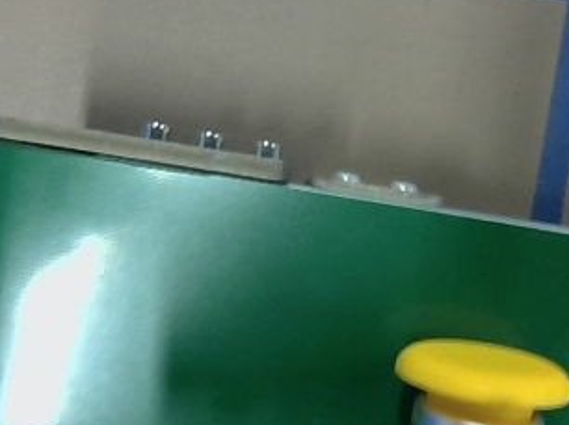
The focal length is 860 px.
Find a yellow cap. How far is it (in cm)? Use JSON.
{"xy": [475, 381], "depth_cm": 21.0}
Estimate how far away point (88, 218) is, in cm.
21.6
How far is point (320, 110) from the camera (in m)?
0.28
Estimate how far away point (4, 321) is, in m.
0.22
